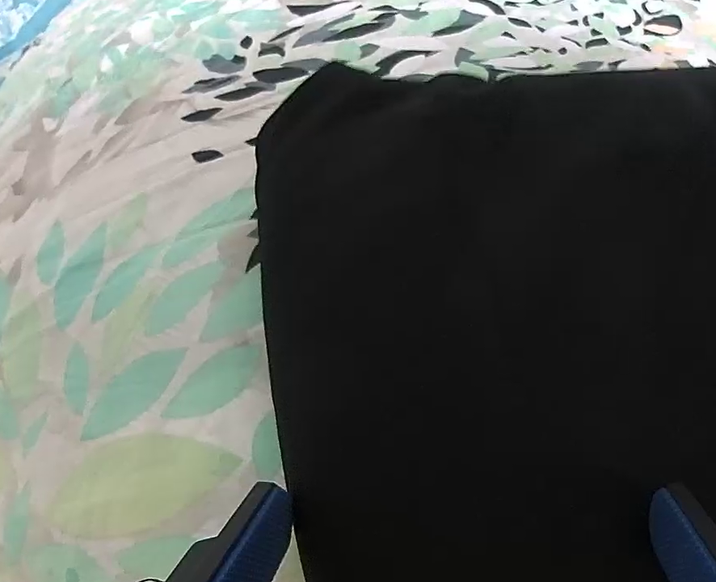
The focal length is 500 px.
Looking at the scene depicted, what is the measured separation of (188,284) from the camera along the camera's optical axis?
0.686ft

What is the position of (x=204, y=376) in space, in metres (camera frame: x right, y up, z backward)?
(-0.059, -0.030, -0.180)

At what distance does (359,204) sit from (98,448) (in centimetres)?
13.8

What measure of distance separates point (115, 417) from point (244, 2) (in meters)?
0.394

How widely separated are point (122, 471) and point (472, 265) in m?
0.145

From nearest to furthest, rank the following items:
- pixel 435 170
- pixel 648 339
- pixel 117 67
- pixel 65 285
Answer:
pixel 648 339 < pixel 435 170 < pixel 65 285 < pixel 117 67

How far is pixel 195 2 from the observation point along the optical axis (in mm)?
444

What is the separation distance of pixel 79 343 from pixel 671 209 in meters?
0.244

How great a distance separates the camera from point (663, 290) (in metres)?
0.115

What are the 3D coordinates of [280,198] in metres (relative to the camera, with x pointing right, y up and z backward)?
(-0.029, 0.034, -0.181)

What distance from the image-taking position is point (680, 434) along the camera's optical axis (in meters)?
0.097

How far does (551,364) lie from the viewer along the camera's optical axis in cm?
11.7

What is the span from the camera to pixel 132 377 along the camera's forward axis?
0.622 feet

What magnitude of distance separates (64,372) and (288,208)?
132 mm

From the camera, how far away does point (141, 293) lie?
215 mm

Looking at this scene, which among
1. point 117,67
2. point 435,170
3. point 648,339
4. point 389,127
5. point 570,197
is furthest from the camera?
point 117,67

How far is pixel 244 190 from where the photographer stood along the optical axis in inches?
9.34

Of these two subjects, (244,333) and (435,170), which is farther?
(244,333)

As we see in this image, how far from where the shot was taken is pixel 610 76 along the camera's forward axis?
0.165 m

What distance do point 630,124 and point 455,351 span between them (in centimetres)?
10.2

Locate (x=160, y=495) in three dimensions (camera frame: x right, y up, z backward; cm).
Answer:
(-7.3, -6.8, -15.6)

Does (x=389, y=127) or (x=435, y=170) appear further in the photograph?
(x=389, y=127)
